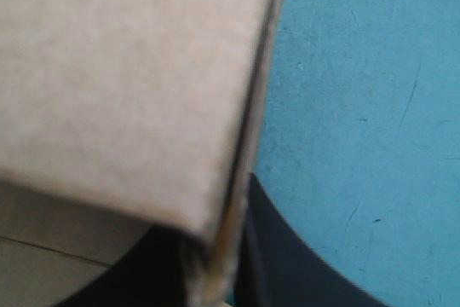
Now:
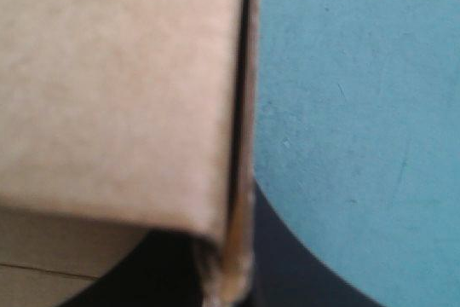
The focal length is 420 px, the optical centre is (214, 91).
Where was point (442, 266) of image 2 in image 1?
[451, 181]
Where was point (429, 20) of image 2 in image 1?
out of view
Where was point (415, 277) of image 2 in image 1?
[424, 191]
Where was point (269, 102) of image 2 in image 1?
[284, 28]
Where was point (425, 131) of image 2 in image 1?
[436, 56]
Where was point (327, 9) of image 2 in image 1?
out of view
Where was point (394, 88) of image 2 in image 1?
[407, 15]
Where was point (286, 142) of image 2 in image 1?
[300, 65]
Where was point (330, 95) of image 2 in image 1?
[343, 21]
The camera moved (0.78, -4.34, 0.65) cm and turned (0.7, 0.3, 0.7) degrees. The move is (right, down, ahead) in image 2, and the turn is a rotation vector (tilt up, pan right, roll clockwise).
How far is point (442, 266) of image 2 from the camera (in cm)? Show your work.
In image 1: (451, 181)
Lens distortion: small
With the camera's turn undone = (451, 181) rotated by (-0.7, -0.3, -0.7) degrees = (450, 183)
Disparity in y = 183 − 266 = -83 px
Pixels from centre = 183 − 91 = 92 px
Depth = (focal length × move down − pixels from centre × move ahead) ÷ disparity = (420 × (-4.34) − 92 × 0.65) ÷ (-83) = (-1822.8 − 59.8) ÷ (-83) = -1882.6 ÷ (-83) = 22.7 cm
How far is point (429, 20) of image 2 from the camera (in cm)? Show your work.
In image 1: out of view, so can't triangulate
Depth ≈ 27.0 cm
